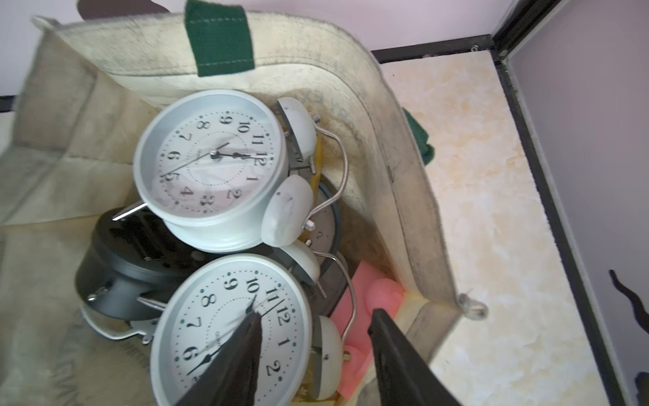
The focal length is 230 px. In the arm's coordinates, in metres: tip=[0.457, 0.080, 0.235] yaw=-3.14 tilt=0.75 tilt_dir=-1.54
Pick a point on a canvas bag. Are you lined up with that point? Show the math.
Canvas bag: at (111, 69)
Where the gripper would land, going straight down: (320, 284)
Offset right in the image ≈ -0.133 m
Offset up in the image ≈ 0.132 m
Image right, in the arm's axes = (cos(yaw), sin(yaw)) = (cos(-3.14), sin(-3.14)) = (-1.000, -0.002)
Image up, in the arm's axes = (-sin(yaw), cos(yaw)) = (0.002, -1.000)
Move = offset right * image right + offset up * image up = -0.133 * (-1.000, -0.002) + 0.132 * (0.002, -1.000) = (0.133, -0.132) m
Target = tip + move = (0.457, 0.080) + (0.133, -0.132) = (0.590, -0.052) m
Distance to move = sqrt(0.133^2 + (-0.132)^2) = 0.187 m
Lined up (within 0.02 m)? 0.187 >= 0.02, so no
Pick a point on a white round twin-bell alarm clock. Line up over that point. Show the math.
White round twin-bell alarm clock: at (215, 183)
Where the gripper would land, going straight down: (320, 284)
Offset right in the image ≈ -0.066 m
Offset up in the image ≈ 0.068 m
Image right, in the arm's axes = (cos(yaw), sin(yaw)) = (cos(-3.14), sin(-3.14)) = (-1.000, -0.002)
Image up, in the arm's axes = (-sin(yaw), cos(yaw)) = (0.002, -1.000)
Move = offset right * image right + offset up * image up = -0.066 * (-1.000, -0.002) + 0.068 * (0.002, -1.000) = (0.066, -0.068) m
Target = tip + move = (0.457, 0.080) + (0.066, -0.068) = (0.523, 0.012) m
Distance to move = sqrt(0.066^2 + (-0.068)^2) = 0.095 m
Lined up before the move (within 0.02 m)? 0.095 >= 0.02, so no
